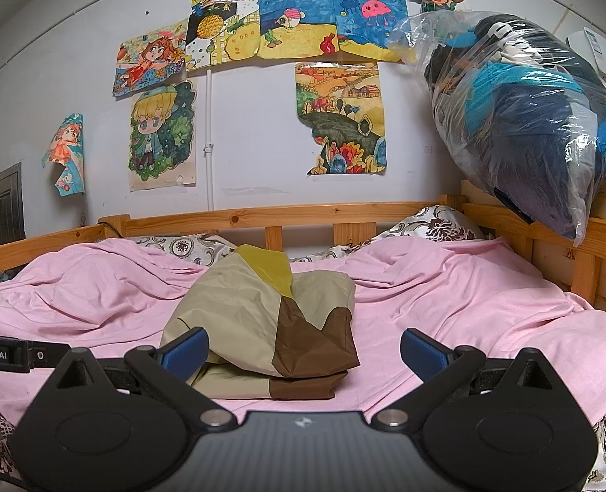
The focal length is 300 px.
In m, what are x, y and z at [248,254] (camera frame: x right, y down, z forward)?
(-0.105, 0.016, 0.572)

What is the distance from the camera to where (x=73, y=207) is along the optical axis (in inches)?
36.75

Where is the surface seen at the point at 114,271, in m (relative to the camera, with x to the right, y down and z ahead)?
(-0.397, 0.050, 0.546)

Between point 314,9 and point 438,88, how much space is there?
1.690 feet

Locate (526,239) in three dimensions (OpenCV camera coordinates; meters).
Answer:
(0.443, -0.018, 0.480)

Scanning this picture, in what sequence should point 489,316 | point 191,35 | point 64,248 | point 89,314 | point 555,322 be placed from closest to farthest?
1. point 555,322
2. point 489,316
3. point 89,314
4. point 64,248
5. point 191,35

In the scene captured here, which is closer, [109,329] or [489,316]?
[489,316]

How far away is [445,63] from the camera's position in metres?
0.597

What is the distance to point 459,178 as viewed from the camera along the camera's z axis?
0.844 m

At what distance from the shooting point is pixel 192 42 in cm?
81.2

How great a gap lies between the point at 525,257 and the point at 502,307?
20.2cm

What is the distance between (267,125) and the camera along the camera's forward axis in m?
0.862

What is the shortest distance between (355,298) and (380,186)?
44.0cm

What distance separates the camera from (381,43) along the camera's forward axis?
2.591 feet

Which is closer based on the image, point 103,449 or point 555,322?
point 103,449

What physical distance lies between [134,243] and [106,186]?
0.435 m

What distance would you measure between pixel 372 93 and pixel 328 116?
0.160m

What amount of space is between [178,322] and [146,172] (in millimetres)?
757

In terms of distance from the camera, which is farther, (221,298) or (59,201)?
(59,201)

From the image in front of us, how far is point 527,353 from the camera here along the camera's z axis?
0.226ft

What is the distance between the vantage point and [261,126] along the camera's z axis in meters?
0.863

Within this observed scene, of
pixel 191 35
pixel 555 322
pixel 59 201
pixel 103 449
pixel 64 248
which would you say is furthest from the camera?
pixel 59 201

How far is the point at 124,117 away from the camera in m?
0.872
